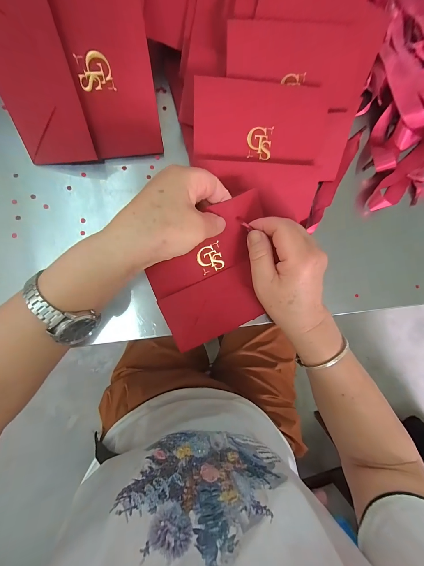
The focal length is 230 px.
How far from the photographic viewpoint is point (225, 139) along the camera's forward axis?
0.243 meters

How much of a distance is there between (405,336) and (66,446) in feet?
5.589

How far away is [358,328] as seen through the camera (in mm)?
1154

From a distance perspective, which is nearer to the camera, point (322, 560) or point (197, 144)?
point (322, 560)

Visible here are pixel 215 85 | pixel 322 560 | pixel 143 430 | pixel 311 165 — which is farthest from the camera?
pixel 143 430

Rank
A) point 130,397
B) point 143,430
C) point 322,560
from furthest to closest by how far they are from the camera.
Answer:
point 130,397
point 143,430
point 322,560

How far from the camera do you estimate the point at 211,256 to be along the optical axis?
0.246 m

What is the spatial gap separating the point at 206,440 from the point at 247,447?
53 millimetres

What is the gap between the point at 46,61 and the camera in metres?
0.202

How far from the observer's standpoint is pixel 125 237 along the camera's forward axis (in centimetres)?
15.7

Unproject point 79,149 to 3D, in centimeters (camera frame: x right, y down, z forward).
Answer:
(-13.8, -13.9, 24.1)

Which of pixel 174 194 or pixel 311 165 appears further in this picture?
pixel 311 165

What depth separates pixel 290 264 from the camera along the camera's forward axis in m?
0.206

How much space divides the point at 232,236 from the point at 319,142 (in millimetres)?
146

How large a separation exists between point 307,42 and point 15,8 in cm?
25.7

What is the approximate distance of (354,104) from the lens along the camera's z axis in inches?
10.15

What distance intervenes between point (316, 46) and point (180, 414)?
1.608 ft

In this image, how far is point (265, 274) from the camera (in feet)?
0.721

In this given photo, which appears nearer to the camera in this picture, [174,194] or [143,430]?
[174,194]

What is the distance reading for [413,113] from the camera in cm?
29.1

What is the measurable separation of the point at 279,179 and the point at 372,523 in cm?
34.5

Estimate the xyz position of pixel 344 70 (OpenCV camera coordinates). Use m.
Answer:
(0.139, -0.222, 0.243)

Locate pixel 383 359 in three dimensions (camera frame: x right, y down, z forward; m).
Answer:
(0.891, 0.398, 1.206)
